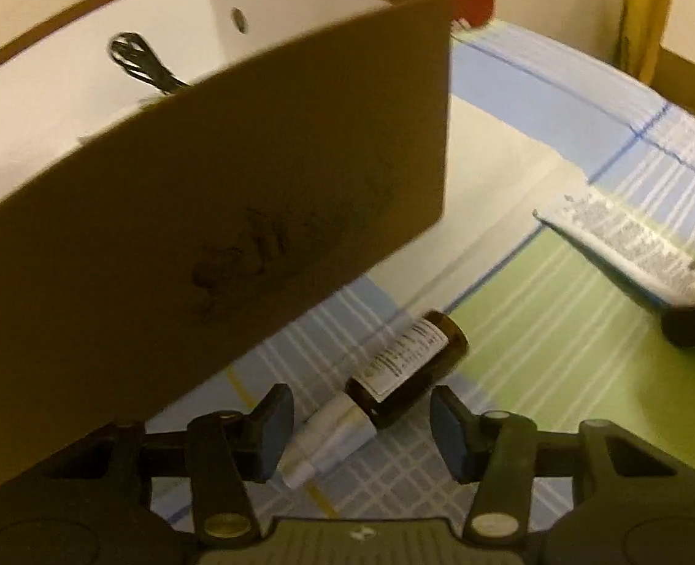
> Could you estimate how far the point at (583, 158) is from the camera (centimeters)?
24.9 cm
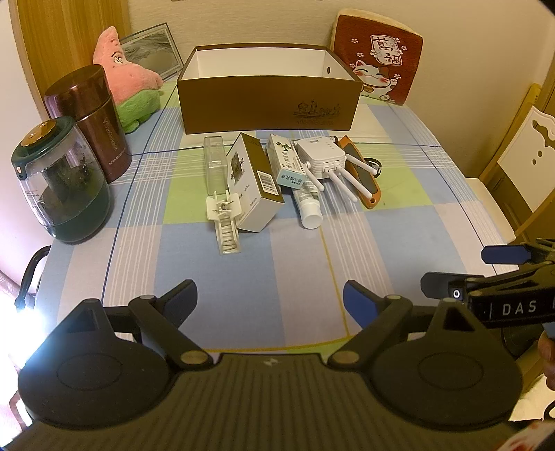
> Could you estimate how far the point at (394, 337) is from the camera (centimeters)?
7.4 cm
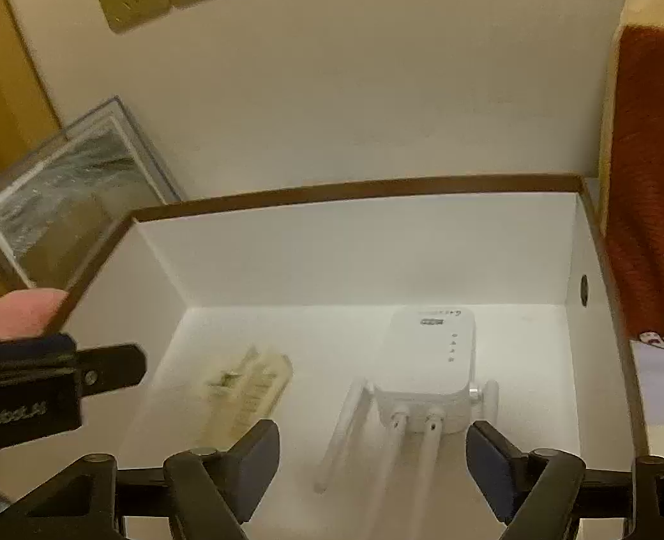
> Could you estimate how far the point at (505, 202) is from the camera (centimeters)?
28.5 cm
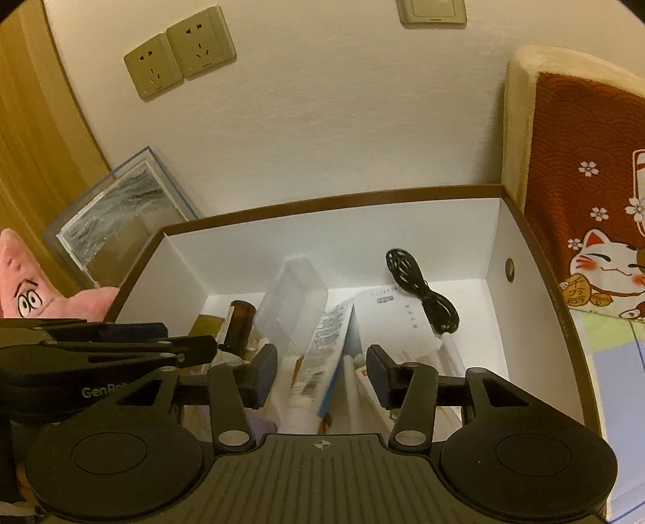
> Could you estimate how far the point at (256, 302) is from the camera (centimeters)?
34.4 cm
